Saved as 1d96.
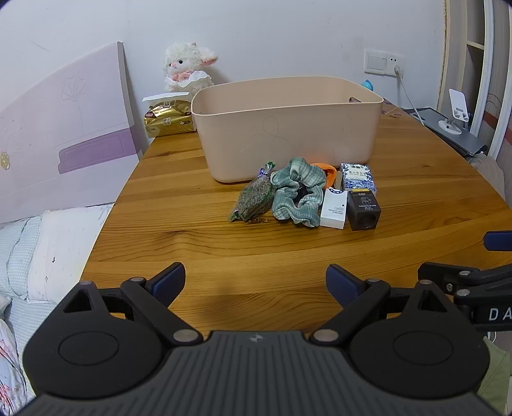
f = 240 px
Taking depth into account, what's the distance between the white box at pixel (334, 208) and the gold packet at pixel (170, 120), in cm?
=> around 45.3 cm
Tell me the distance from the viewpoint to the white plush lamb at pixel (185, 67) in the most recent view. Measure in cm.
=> around 55.5 cm
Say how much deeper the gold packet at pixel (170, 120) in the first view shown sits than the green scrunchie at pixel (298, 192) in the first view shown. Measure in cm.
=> around 22.2 cm
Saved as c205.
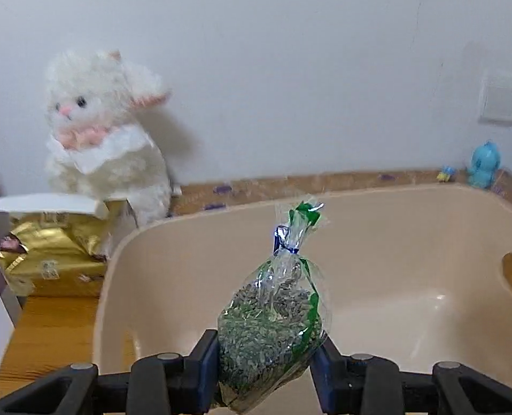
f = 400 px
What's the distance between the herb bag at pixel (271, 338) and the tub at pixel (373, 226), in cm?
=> around 21.3 cm
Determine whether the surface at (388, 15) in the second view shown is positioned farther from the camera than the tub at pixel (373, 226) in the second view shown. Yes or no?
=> yes
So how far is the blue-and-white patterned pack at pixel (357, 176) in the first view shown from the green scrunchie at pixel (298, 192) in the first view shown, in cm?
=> around 9.6 cm
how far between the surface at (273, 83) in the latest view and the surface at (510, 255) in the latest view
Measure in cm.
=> around 38.5 cm
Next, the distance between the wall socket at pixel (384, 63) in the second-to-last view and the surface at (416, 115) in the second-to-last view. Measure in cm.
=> around 22.3 cm
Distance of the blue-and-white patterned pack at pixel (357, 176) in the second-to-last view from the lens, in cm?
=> around 32.7 cm
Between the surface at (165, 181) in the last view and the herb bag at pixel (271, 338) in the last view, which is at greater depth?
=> the surface at (165, 181) in the last view
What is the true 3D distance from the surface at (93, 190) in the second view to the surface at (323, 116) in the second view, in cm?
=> around 33.9 cm
